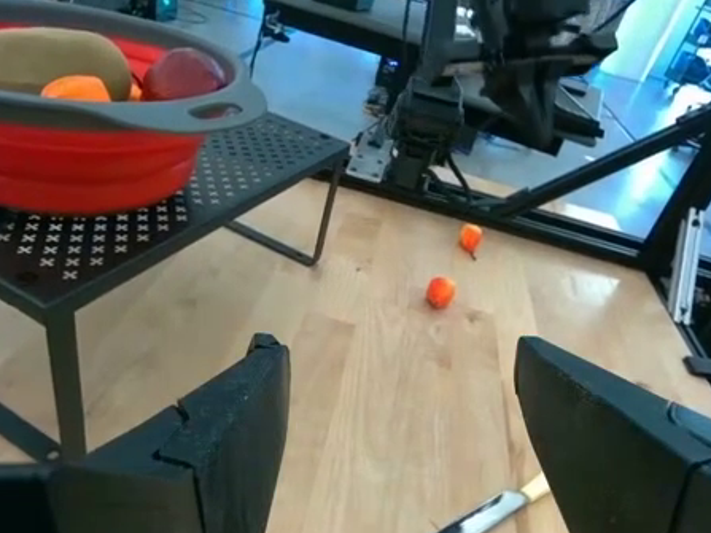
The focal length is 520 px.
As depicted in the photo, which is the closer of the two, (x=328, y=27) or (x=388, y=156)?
(x=388, y=156)

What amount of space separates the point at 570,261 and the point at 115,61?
0.607 meters

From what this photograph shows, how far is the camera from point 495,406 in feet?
1.439

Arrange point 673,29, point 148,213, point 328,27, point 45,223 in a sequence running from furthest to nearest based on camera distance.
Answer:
point 673,29 > point 328,27 > point 148,213 > point 45,223

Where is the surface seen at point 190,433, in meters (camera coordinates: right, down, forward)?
(-0.021, 0.021, 0.066)

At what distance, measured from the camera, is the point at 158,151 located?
0.266m

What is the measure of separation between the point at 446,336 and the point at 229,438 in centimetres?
45.0

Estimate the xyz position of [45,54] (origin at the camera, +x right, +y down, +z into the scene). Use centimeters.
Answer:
(-15.6, -10.6, 25.6)

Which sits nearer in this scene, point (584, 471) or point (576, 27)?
point (584, 471)

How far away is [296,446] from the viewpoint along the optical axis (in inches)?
14.21

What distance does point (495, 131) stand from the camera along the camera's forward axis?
3.574ft

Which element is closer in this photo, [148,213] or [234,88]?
[234,88]

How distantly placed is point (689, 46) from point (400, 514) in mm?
5626

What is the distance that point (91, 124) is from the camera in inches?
8.79

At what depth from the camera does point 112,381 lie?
371 mm

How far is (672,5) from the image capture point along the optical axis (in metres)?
4.523

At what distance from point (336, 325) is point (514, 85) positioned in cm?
27.7

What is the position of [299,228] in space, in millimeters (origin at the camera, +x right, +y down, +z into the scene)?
(-66, -45, 610)

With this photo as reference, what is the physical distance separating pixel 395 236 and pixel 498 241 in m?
0.155

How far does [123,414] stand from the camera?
350mm

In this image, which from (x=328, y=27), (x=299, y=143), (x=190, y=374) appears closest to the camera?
(x=190, y=374)

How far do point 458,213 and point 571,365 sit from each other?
658 millimetres

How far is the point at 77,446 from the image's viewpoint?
29.6cm
